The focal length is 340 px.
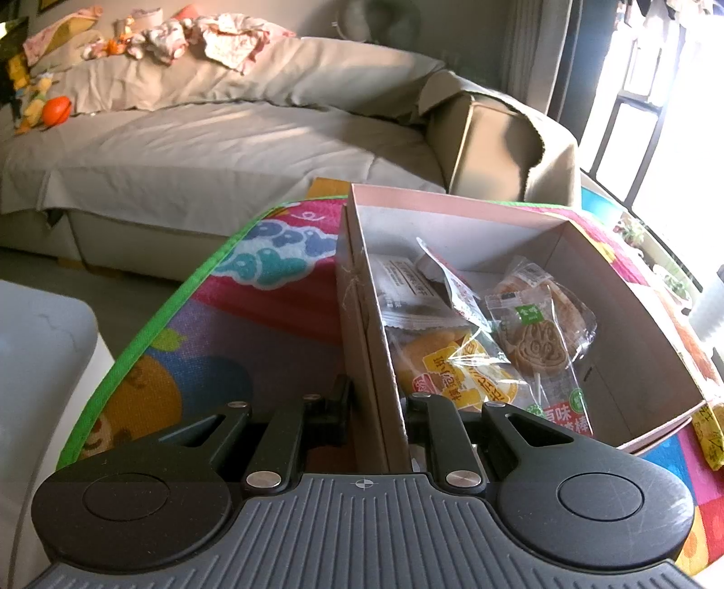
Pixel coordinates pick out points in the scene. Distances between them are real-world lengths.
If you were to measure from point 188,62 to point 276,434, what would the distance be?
4.606 ft

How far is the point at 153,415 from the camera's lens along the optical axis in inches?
5.08

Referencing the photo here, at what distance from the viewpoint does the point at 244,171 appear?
0.620 metres

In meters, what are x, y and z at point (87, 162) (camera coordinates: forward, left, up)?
(0.612, 0.719, 0.358)

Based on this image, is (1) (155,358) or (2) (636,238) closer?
(1) (155,358)

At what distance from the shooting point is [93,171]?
2.010 feet

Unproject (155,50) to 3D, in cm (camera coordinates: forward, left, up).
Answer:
(84.3, 78.8, 94.6)

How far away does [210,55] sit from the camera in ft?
2.939

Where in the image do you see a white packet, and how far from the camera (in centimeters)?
(407, 291), 18.9 centimeters

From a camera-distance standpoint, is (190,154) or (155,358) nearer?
(155,358)

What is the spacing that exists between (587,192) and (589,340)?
4.225ft

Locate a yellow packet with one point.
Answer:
[710, 434]

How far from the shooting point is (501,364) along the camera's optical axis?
0.518 ft

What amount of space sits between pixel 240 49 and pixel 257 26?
0.345ft

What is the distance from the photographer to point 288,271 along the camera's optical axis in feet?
0.771

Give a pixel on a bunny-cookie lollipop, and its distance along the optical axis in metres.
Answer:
[539,345], 0.170 metres

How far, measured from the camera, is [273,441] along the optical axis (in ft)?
0.241

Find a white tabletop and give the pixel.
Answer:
[40, 345]

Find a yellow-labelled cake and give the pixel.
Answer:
(447, 366)

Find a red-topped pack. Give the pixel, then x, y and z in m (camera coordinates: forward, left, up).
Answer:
[457, 286], at (0.190, -0.054, 0.008)

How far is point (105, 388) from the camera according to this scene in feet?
0.422

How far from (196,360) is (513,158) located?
659mm
